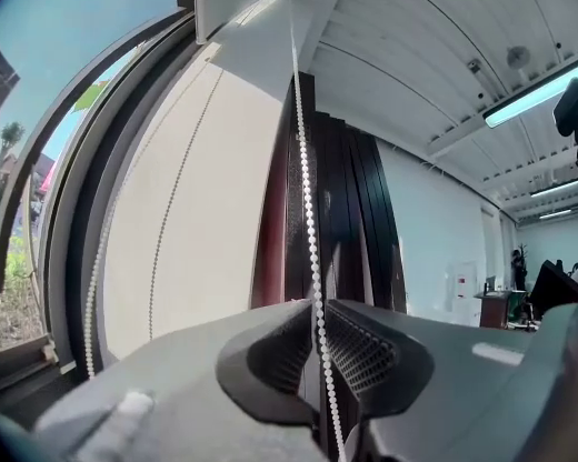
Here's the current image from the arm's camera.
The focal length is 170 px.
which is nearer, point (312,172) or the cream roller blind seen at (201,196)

the cream roller blind seen at (201,196)

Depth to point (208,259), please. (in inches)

approximately 8.7 in

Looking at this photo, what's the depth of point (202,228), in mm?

approximately 224 mm

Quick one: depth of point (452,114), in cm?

approximately 102.2 cm

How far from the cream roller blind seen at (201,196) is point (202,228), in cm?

approximately 4.7 cm

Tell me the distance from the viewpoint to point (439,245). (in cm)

approximately 161.5 cm

